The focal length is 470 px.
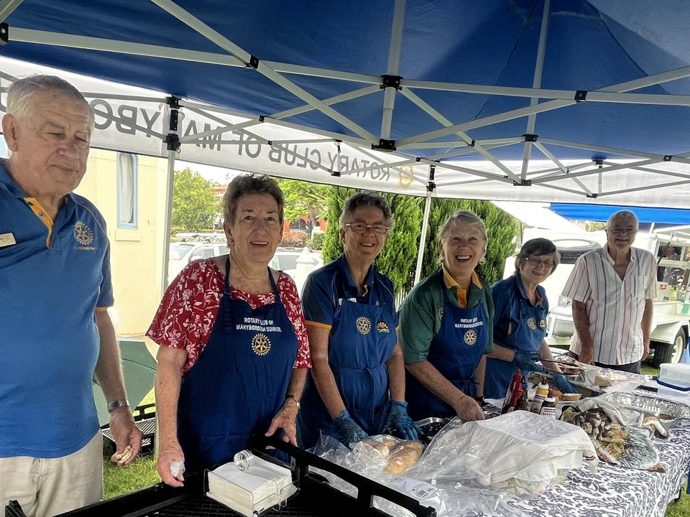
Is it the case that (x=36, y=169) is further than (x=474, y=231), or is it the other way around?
(x=474, y=231)

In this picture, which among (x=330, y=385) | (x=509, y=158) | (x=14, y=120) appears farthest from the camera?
(x=509, y=158)

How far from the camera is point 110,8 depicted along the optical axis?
175 centimetres

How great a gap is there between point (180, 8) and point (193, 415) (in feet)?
4.42

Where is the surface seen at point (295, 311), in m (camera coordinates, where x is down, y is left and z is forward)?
(0.20, 0.19, 1.79)

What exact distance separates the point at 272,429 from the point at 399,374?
873 mm

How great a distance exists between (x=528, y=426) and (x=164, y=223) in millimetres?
2703

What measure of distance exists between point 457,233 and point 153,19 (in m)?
1.70

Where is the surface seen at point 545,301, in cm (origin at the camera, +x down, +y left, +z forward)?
(30, -135, 331)

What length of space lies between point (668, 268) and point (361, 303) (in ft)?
36.5

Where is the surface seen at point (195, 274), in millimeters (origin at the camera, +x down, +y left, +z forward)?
(57, 527, 1637)

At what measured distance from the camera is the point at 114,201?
1009cm

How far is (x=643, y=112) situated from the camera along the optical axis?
303 cm

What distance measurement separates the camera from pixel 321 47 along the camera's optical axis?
2.22m

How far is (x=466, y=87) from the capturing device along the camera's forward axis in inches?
78.1

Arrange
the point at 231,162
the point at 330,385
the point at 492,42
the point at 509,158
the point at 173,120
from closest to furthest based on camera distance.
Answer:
the point at 330,385 < the point at 492,42 < the point at 173,120 < the point at 231,162 < the point at 509,158

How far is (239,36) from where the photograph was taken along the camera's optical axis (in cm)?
210

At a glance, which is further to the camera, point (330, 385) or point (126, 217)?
point (126, 217)

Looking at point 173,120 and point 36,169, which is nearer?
point 36,169

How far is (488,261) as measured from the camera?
1102 cm

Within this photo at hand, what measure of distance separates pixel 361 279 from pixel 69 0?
1649mm

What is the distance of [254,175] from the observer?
1.82 m

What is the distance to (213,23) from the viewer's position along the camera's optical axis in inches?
77.2
